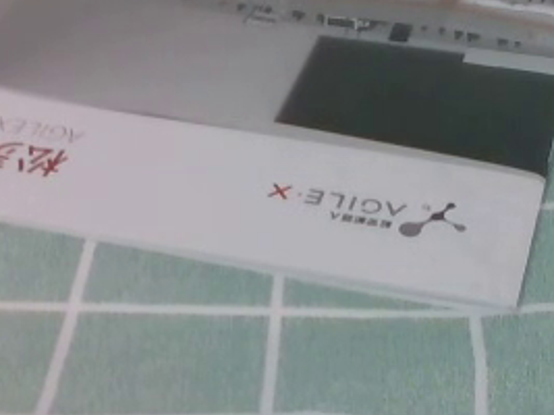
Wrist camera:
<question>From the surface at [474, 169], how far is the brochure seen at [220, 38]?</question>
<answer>Approx. 9.9 cm</answer>
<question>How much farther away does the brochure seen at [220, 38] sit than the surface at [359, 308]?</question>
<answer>Approx. 9.4 cm</answer>
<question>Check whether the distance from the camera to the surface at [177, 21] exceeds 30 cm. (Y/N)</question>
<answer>Y</answer>
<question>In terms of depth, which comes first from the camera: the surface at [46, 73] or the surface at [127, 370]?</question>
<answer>The surface at [127, 370]</answer>
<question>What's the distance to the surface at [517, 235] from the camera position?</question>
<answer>Approx. 32.5 cm</answer>
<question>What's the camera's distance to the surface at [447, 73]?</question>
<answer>Approx. 38.2 cm</answer>
